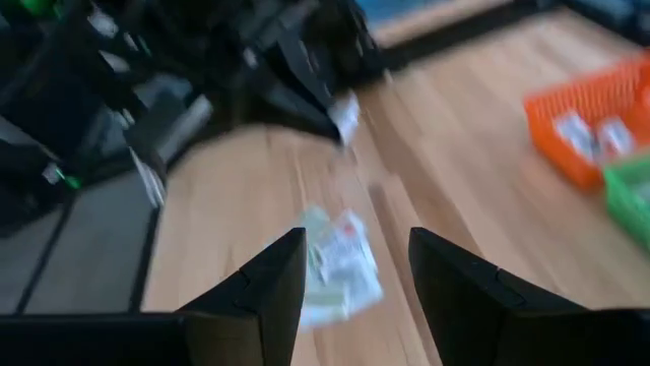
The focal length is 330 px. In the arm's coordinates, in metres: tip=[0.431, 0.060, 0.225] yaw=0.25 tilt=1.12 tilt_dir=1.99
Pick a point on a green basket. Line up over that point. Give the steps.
Green basket: at (626, 174)
Going straight down, the gripper lands: below the picture
Gap right in the picture ≈ 0.200 m
Gap up in the picture ≈ 0.142 m
Picture right, in the arm's axes = (cos(yaw), sin(yaw)) = (cos(0.25), sin(0.25)) = (0.969, 0.247)
Picture up, in the arm's axes = (-sin(yaw), cos(yaw)) = (-0.247, 0.969)
Move = gap right · picture right + gap up · picture up = 0.200 · (0.969, 0.247) + 0.142 · (-0.247, 0.969) = (0.159, 0.187) m
New position = tip + move = (0.431, 0.060) + (0.159, 0.187) = (0.590, 0.247) m
Distance to move = √(0.159² + 0.187²) = 0.245 m
Lined up to begin with (within 0.02 m)? 0.245 ≥ 0.02, so no
